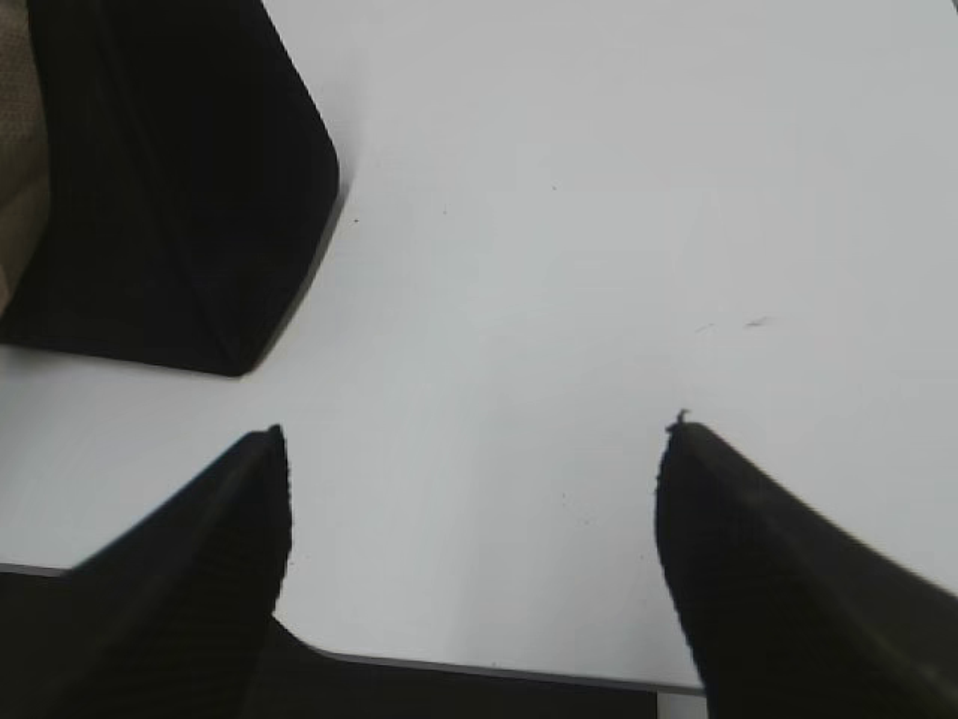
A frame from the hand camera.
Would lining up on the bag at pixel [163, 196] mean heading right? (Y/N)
N
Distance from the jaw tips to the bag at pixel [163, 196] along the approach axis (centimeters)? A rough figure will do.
21
